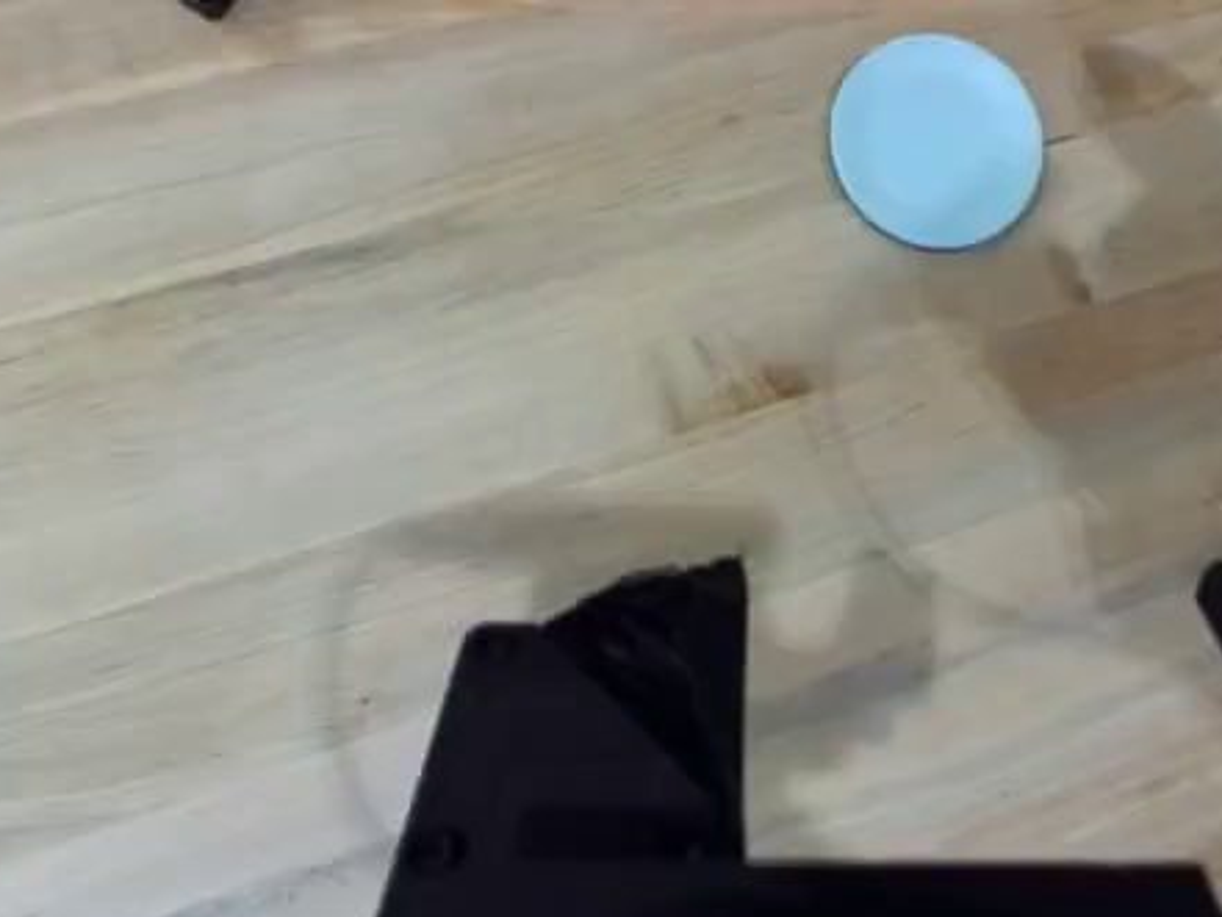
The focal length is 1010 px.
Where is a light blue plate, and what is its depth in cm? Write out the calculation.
Location: (940, 139)
Edges: (829, 142), (1046, 142)
Apparent size = 1046 - 829 = 217 px
Real size ≈ 11.7 cm
Distance from the camera = focal length × real size / apparent size = 1010 × 11.7 / 217 = 54.5 cm
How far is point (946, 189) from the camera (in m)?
0.527
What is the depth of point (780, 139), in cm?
52.2
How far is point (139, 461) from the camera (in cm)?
46.4
